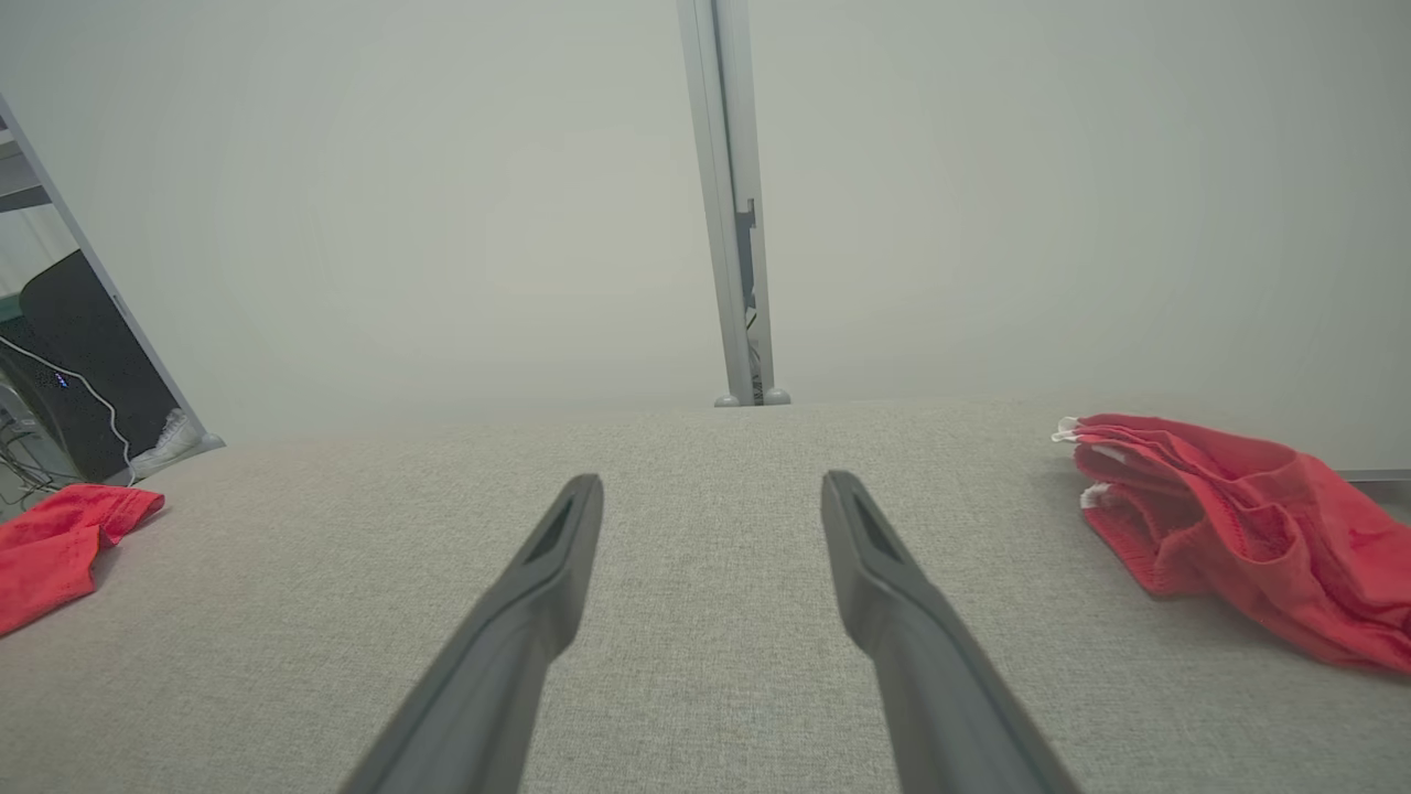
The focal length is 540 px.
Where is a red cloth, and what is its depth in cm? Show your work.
Pixel: (1221, 511)
Edge pixels: (1217, 593), (1276, 443)
Size in pixels = sqrt((1276 - 1217)^2 + (593 - 443)^2) = 161 px
True size ≈ 6.9 cm
Depth = focal length * true size / size in pixels = 540 * 6.9 / 161 = 23.1 cm
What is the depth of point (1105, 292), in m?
0.66
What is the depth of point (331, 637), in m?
0.30
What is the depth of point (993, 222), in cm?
64.4
